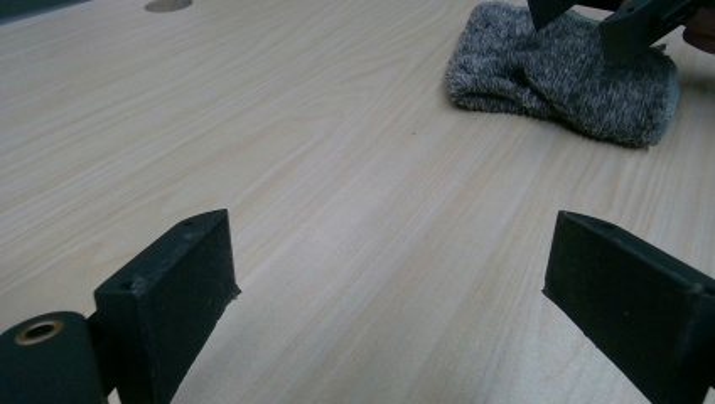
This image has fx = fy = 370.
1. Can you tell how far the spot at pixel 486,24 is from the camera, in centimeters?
29.3 cm or so.
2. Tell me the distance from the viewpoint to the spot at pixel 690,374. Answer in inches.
Its depth is about 2.5 in.
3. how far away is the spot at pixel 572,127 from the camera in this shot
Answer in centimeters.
Looks like 23.3 cm.
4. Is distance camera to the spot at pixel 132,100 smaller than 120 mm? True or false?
false
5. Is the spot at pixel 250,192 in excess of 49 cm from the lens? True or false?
false
